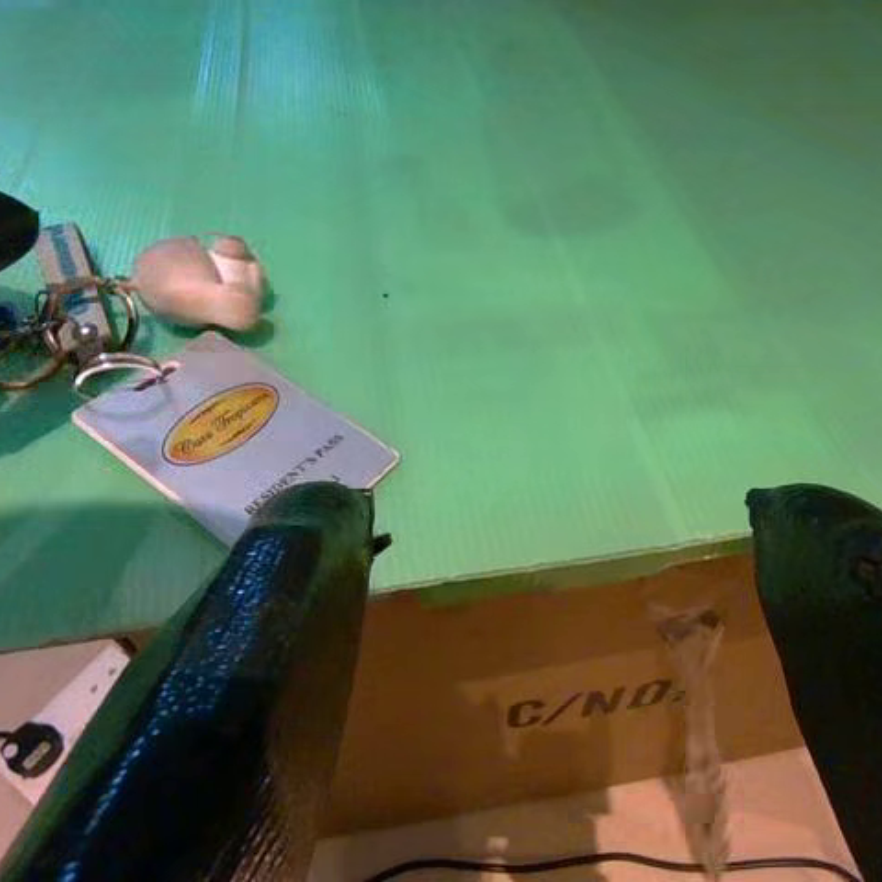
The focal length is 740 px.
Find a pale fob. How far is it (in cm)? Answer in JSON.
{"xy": [197, 285], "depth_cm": 22.0}
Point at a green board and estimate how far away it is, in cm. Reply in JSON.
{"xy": [633, 261], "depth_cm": 26.9}
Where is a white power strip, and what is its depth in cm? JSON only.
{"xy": [61, 706], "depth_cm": 67.2}
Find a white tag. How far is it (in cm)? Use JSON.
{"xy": [225, 432], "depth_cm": 20.3}
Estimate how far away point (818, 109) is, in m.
0.362
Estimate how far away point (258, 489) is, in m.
0.190
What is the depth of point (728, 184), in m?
0.309
